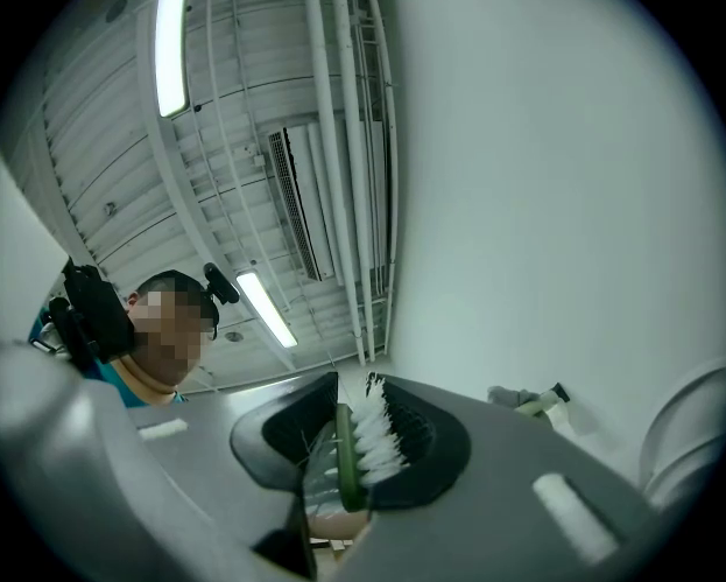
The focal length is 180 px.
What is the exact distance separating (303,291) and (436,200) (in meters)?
1.61

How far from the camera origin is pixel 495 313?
0.74 metres

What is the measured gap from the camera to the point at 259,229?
1382 mm

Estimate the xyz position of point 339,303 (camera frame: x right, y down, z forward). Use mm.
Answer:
(-303, 167, 2263)

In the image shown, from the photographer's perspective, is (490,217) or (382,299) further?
(382,299)

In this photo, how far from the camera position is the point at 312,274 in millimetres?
1634

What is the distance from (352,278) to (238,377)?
110.16 inches

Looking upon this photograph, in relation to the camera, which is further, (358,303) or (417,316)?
(358,303)

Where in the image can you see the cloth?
(513, 398)

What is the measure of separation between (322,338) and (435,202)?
2.36 meters

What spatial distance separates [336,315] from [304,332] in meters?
0.55

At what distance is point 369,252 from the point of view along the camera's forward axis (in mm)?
1598

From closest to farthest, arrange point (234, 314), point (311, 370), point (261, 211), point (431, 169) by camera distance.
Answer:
1. point (431, 169)
2. point (261, 211)
3. point (234, 314)
4. point (311, 370)

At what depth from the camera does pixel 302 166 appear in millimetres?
1014

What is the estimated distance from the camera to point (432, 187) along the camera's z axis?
0.90 meters

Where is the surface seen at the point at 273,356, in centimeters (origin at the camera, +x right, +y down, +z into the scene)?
(-136.3, 100.8, 242.3)

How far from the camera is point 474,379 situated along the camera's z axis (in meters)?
0.97

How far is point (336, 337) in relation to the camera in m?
2.71
